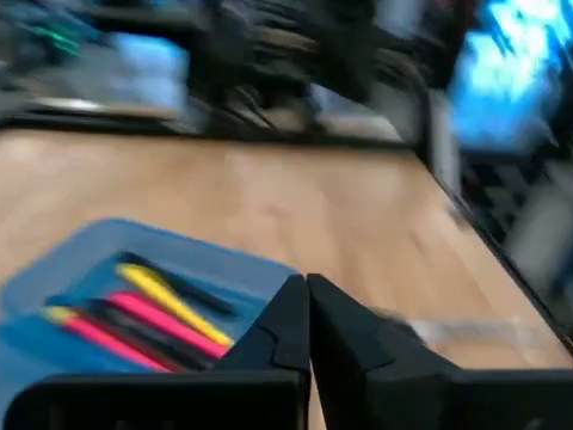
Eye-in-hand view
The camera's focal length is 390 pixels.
Prompt: Camera distance of pixel <481, 228>?
Response: 51.4 cm

Prompt: depth from camera for pixel <314, 317>
Response: 8.6 cm

Prompt: Is the gap between the camera and pixel <252, 319> smaller than 10 cm?
Response: No

Prompt: Could you estimate how far pixel <361, 350> is from the camera?
Response: 6.5 cm

